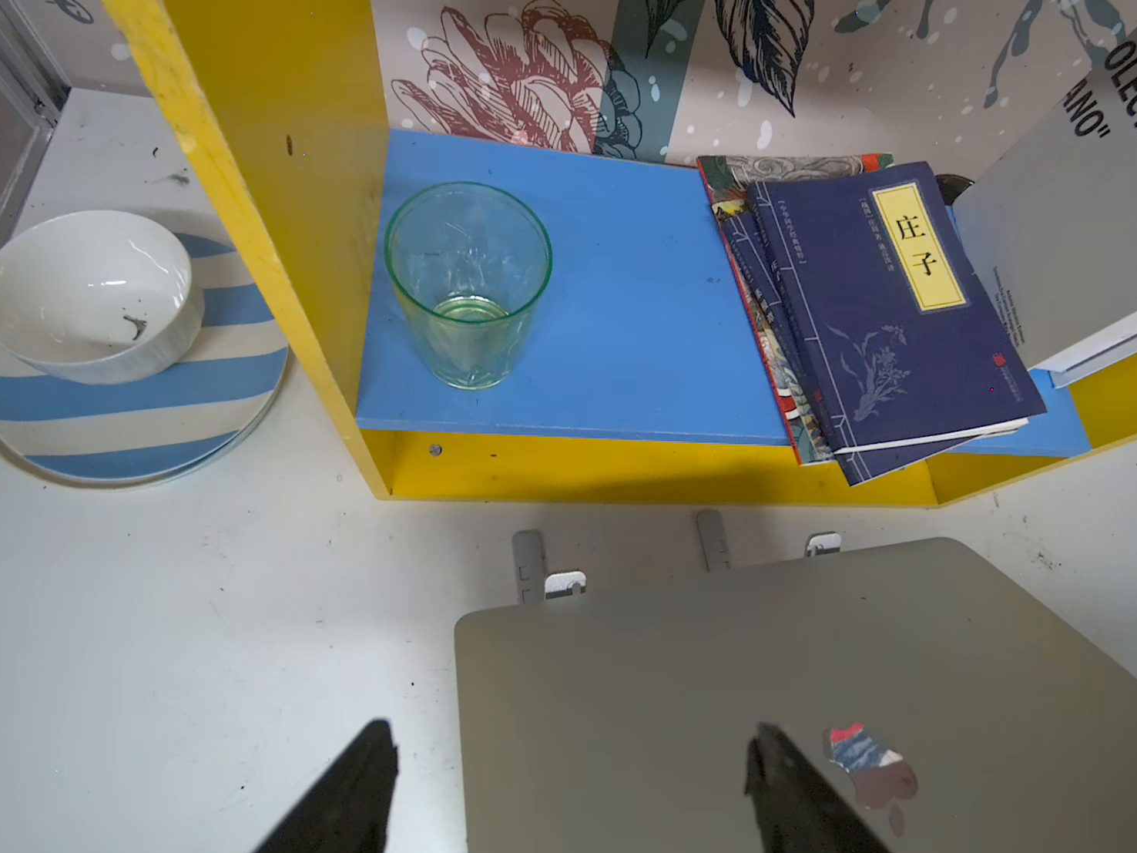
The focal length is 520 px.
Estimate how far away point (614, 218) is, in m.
0.358
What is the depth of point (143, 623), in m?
0.351
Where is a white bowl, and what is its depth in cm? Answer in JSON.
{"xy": [86, 300], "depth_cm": 38.0}
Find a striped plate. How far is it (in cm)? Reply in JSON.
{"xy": [96, 434], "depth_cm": 37.2}
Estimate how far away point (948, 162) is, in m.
0.677
